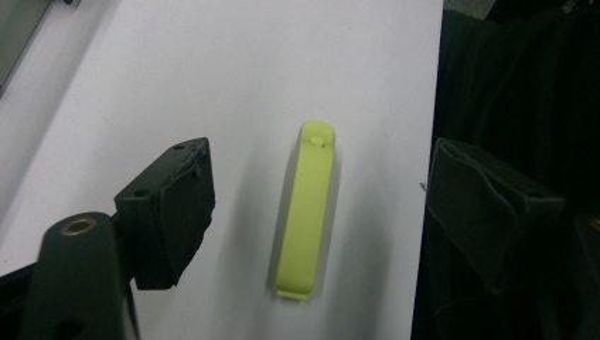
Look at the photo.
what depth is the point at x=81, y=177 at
Close to 11.5 cm.
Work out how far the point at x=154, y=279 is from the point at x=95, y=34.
Straight line: 11.9 cm.
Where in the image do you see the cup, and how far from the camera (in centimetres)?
I can't find the cup in this picture.
